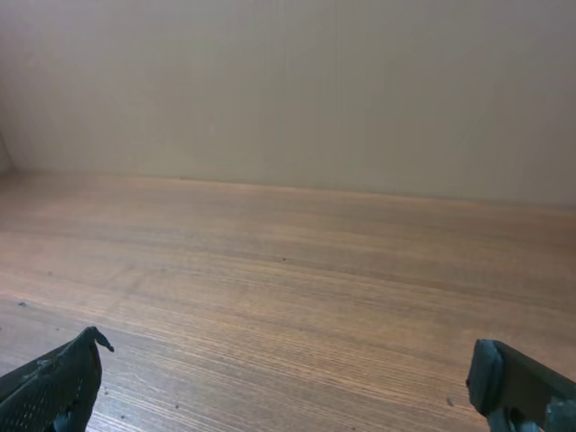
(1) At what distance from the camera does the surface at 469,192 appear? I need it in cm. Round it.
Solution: 58 cm
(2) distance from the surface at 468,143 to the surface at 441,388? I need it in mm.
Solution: 375 mm
